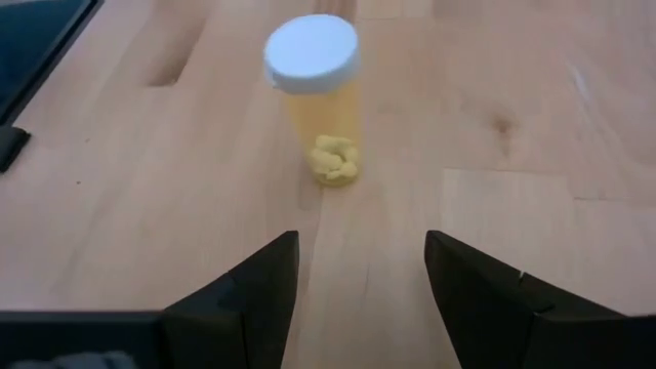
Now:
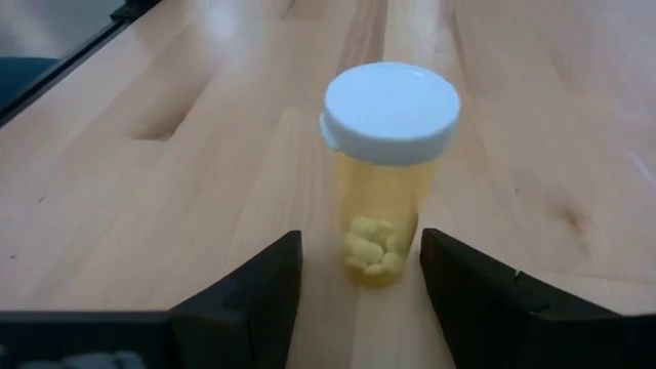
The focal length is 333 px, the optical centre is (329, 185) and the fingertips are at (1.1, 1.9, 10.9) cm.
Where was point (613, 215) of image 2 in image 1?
[538, 122]
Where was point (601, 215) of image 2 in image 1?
[529, 121]
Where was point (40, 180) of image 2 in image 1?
[83, 127]
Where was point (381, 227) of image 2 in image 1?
[340, 142]
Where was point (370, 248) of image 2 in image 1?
[331, 159]
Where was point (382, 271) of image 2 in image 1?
[341, 174]
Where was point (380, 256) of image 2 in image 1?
[340, 164]
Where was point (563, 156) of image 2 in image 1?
[508, 73]
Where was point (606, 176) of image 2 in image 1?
[541, 89]
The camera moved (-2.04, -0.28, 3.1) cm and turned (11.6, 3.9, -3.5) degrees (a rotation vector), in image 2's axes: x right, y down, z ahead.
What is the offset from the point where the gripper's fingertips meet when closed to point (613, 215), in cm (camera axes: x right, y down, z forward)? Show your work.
Same point in image 1: (538, 122)
Lens distortion: small
With the camera's turn undone = (538, 122) rotated by (-11.6, -3.9, 3.5) degrees = (506, 203)
Disparity in x = 506 − 613 = -107 px
Pixels from centre = 506 − 329 = 177 px
Depth = (focal length × move right − pixels from centre × move ahead) ÷ disparity = (333 × (-2.04) − 177 × 3.1) ÷ (-107) = (-679.32 − 548.7) ÷ (-107) = -1228.02 ÷ (-107) = 11.5 cm
Right of the camera = (x − centre x) × depth ÷ focal length = (613 − 329) × 11.5 ÷ 333 = 9.8 cm
Down from the camera = (y − centre y) × depth ÷ focal length = (215 − 185) × 11.5 ÷ 333 = 1.0 cm
Offset = (right, down, depth) − fingertips = (9.8, 1.0, 11.5) − (1.1, 1.9, 10.9) = (8.7, -0.9, 0.6) cm
If I closed now, would that point be between the fingertips? no
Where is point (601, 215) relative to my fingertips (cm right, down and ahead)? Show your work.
Same point in image 1: (529, 121)
Lens distortion: small
With the camera's turn undone = (529, 121) rotated by (-11.6, -3.9, 3.5) degrees = (498, 201)
Disparity in x = 498 − 601 = -103 px
Pixels from centre = 498 − 329 = 169 px
Depth = (focal length × move right − pixels from centre × move ahead) ÷ disparity = (333 × (-2.04) − 169 × 3.1) ÷ (-103) = (-679.32 − 523.9) ÷ (-103) = -1203.22 ÷ (-103) = 11.7 cm
Right of the camera ≈ 9.7 cm
Down from the camera ≈ 1.1 cm
Offset = (right, down, depth) − fingertips = (9.7, 1.1, 11.7) − (1.1, 1.9, 10.9) = (8.6, -0.8, 0.8) cm
If I closed now, would that point be between the fingertips? no
